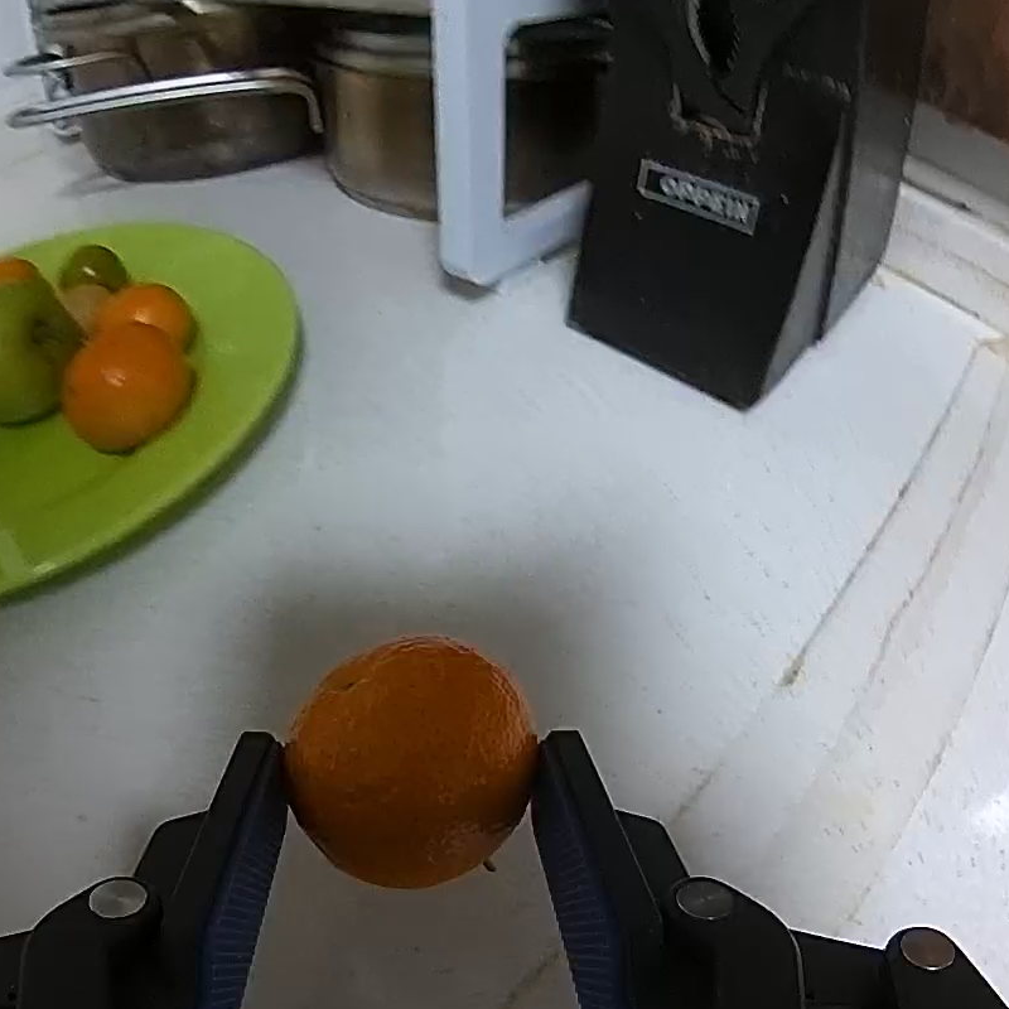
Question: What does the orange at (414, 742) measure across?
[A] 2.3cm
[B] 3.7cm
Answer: B

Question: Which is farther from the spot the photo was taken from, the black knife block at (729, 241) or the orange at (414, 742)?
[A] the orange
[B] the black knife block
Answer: B

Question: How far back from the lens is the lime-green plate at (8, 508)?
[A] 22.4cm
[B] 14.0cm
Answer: A

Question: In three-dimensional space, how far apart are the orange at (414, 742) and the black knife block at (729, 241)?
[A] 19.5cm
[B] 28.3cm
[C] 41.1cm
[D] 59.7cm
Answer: A

